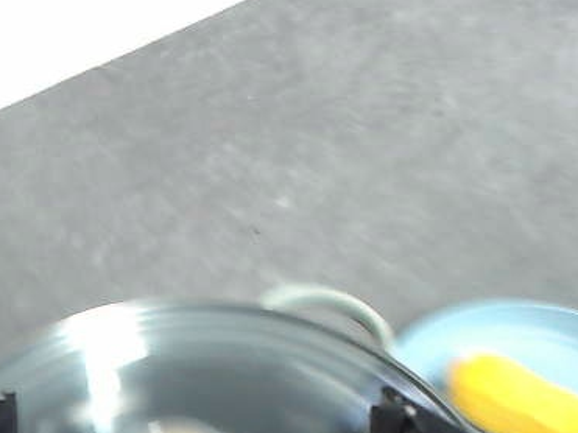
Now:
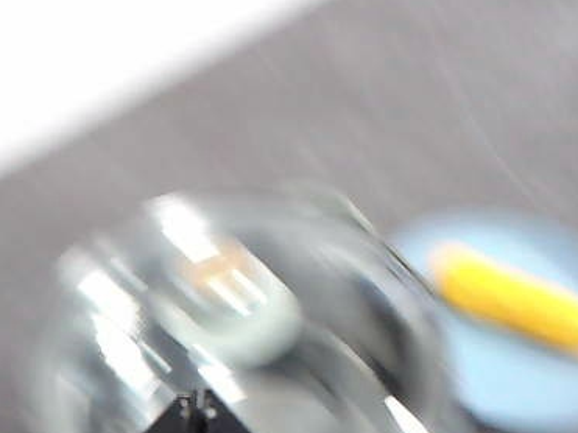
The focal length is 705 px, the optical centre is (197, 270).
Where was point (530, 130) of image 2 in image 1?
[548, 173]
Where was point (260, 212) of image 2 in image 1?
[239, 328]
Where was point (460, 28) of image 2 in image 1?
[451, 33]
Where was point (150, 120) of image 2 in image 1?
[65, 127]
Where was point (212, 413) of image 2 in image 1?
on the gripper
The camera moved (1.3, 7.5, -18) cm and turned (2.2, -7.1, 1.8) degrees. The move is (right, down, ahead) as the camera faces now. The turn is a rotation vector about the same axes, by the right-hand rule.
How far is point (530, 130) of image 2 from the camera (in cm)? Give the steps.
Match in image 1: (548, 173)
Lens distortion: small
Without the rotation = (548, 173) rotated by (-2.2, 7.1, -1.8) degrees = (659, 181)
Shift in x = 659 − 530 = 129 px
Pixels from centre = 659 − 197 = 462 px
Depth = (focal length × move right − pixels from centre × move ahead) / shift = (705 × 1.3 − 462 × (-18)) / 129 = (916.5 − (-8316)) / 129 = 9232.5 / 129 = 71.6 cm
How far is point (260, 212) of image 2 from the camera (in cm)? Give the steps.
Match in image 1: (239, 328)
Lens distortion: small
Without the rotation = (239, 328) rotated by (-2.2, 7.1, -1.8) degrees = (330, 354)
Shift in y = 354 − 212 = 142 px
Pixels from centre = 354 − 270 = 84 px
Depth = (focal length × move down − pixels from centre × move ahead) / shift = (705 × 7.5 − 84 × (-18)) / 142 = (5287.5 − (-1512)) / 142 = 6799.5 / 142 = 47.9 cm
